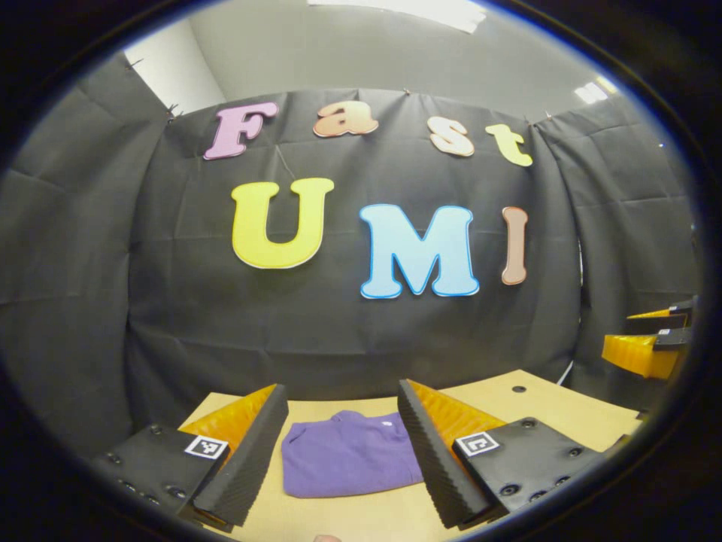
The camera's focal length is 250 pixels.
* **depth to the point at <352, 197> (cm):** 66.3
* **the point at <199, 315> distance from lens (cm):** 61.5
* **Euclidean distance the point at <202, 354> to the point at <205, 149> (cm):** 80.0
